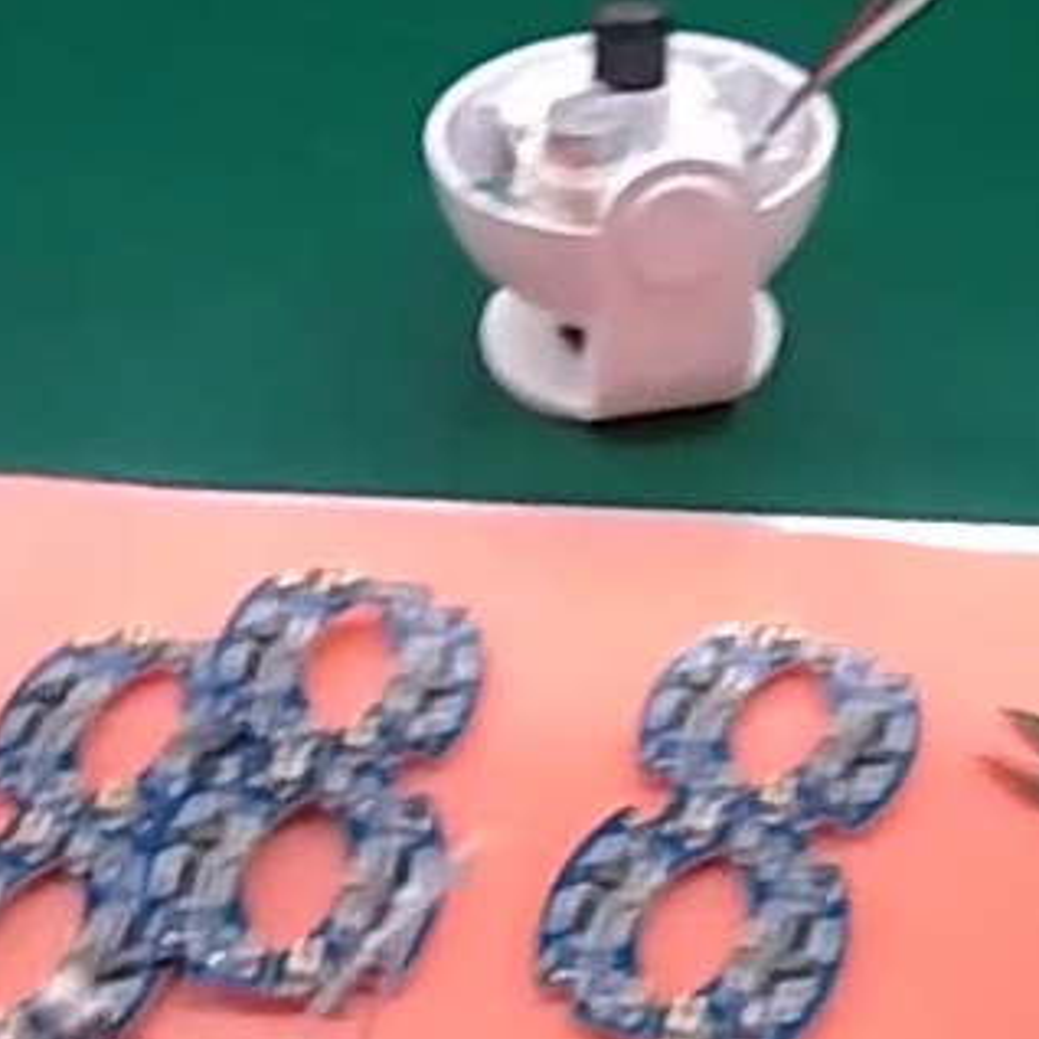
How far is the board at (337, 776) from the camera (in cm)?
44.8
